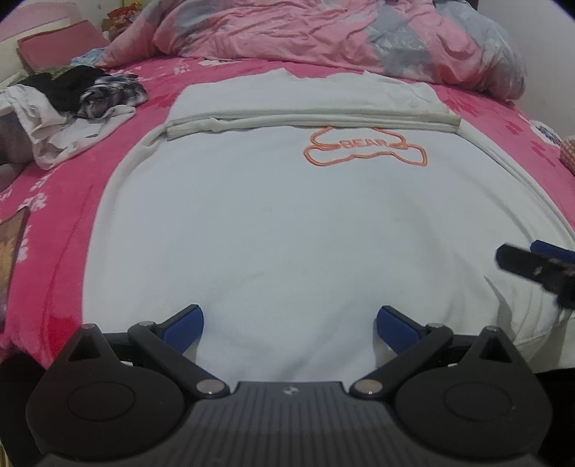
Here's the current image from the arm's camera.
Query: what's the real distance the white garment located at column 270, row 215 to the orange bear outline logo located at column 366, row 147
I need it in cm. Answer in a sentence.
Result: They're about 14.0 cm apart.
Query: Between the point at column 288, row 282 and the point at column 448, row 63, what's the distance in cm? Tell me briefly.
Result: 69.4 cm
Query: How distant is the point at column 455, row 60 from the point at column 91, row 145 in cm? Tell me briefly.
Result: About 81.1 cm, straight-line.
